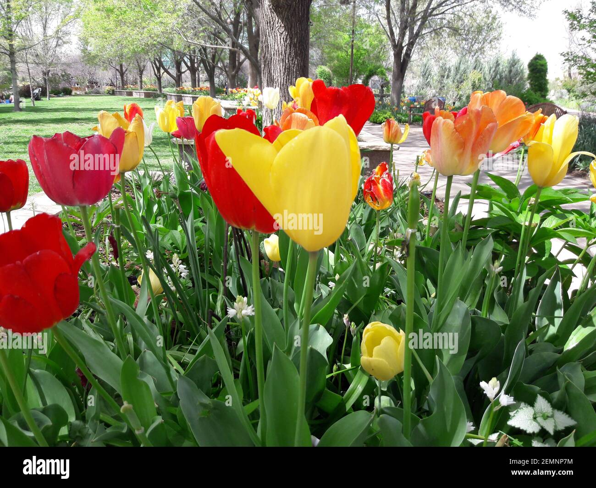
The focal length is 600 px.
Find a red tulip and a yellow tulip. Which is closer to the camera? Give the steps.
Red tulip: pixel (229, 178), depth ≈ 42.9 cm
Yellow tulip: pixel (301, 178), depth ≈ 35.9 cm
Comparison: 35.9 < 42.9
Answer: yellow tulip
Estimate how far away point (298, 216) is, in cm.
36.2
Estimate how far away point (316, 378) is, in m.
0.59
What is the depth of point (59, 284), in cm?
41.6
